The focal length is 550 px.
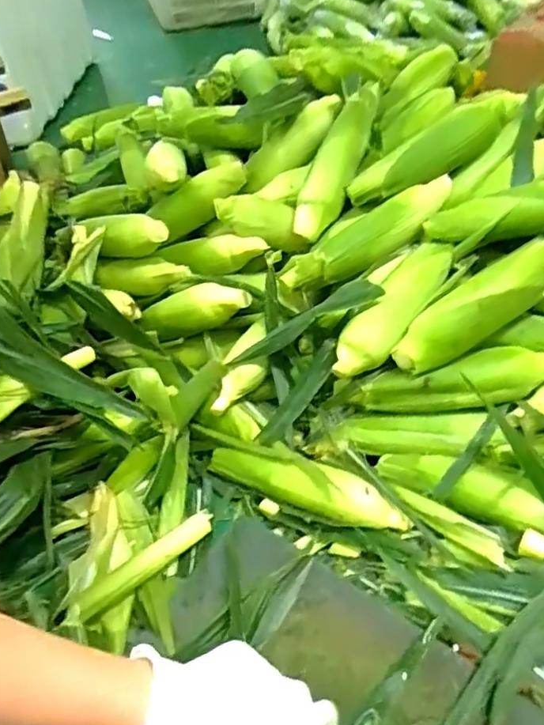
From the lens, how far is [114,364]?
2.367 ft

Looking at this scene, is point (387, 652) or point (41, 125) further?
point (41, 125)

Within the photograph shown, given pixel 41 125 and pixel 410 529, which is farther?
pixel 41 125

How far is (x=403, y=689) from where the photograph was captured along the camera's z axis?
0.467 meters

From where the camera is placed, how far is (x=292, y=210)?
0.722 m

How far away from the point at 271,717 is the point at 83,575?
0.243m

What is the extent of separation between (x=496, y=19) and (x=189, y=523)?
178.1 cm

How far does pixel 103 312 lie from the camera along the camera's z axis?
682 millimetres

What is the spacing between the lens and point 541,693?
453 mm

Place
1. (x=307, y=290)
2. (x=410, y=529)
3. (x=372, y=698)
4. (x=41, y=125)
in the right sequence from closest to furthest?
(x=372, y=698) → (x=410, y=529) → (x=307, y=290) → (x=41, y=125)

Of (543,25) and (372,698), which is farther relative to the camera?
(543,25)

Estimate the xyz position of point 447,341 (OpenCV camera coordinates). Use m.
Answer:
(0.182, -0.022, 0.566)

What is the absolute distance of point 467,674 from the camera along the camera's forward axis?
464 mm

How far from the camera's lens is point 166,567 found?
0.560 meters

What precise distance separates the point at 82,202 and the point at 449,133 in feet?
1.772

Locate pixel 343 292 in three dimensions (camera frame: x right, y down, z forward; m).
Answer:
(0.078, -0.077, 0.597)

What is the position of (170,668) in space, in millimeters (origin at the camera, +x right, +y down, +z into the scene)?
(-64, 194, 352)

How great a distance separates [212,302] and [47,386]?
20.7cm

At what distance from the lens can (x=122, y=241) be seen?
2.384ft

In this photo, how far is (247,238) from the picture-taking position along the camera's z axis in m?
0.716

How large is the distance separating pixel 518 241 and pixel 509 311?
111mm

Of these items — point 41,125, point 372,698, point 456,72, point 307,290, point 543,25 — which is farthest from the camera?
point 41,125

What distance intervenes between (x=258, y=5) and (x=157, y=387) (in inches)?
81.39
